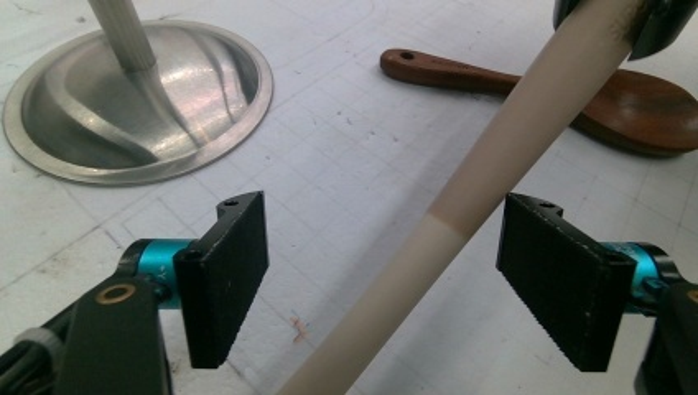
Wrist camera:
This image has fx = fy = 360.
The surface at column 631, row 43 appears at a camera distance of 11.0 cm.
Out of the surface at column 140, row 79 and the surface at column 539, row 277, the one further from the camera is the surface at column 140, row 79.
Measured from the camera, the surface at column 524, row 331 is 15.6 cm away.
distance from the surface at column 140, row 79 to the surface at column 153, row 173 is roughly 6.5 cm
